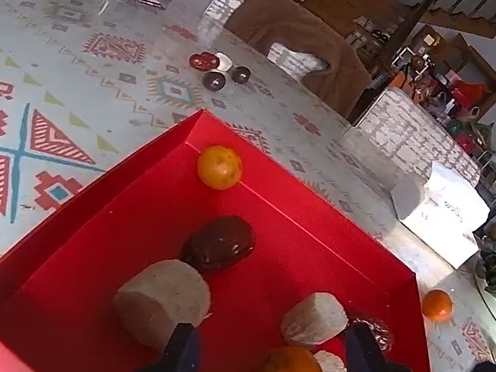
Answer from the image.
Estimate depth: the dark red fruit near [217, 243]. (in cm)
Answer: From where the picture was taken, the dark red fruit near [217, 243] is about 20.1 cm away.
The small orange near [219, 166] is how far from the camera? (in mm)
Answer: Seen from the camera, the small orange near [219, 166] lies at a depth of 254 mm.
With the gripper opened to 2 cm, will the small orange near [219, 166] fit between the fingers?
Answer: No.
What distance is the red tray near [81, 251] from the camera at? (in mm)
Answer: From where the picture was taken, the red tray near [81, 251] is about 166 mm away.
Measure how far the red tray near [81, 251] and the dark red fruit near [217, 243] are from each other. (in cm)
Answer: Taking depth into account, the red tray near [81, 251] and the dark red fruit near [217, 243] are 7.3 cm apart.
